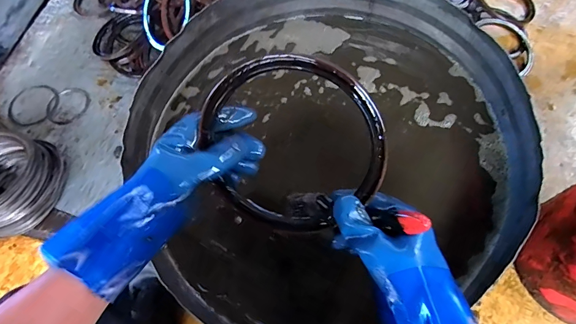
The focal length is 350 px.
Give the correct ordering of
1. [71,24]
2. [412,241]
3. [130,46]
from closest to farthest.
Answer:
[412,241] < [130,46] < [71,24]

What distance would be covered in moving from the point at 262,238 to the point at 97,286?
0.229 m

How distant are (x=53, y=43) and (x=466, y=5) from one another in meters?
1.219

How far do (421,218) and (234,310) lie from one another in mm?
282

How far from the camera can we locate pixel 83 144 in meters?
0.907

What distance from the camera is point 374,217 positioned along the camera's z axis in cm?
36.0

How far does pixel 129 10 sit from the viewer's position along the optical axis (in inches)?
38.79

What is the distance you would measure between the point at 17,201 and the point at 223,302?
1.847ft

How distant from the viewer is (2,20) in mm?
1151

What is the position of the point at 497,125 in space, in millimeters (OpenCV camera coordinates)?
(328, -57, 555)

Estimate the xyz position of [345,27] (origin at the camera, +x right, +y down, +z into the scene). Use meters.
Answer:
(0.112, -0.259, 0.686)

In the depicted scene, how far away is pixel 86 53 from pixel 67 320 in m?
0.952

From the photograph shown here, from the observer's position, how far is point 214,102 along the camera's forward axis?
357mm

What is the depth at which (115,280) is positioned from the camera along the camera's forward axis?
1.073 feet

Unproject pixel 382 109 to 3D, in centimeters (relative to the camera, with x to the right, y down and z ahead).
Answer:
(15.3, -8.5, 57.7)

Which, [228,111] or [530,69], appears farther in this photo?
[530,69]

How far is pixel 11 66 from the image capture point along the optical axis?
39.64 inches

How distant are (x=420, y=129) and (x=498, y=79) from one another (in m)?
0.134

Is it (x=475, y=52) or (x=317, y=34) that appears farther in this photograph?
(x=317, y=34)

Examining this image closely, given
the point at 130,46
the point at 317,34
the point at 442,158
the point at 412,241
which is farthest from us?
the point at 130,46

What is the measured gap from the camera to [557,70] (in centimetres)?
97.1

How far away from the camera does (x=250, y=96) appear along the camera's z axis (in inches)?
23.78

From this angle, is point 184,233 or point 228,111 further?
point 184,233
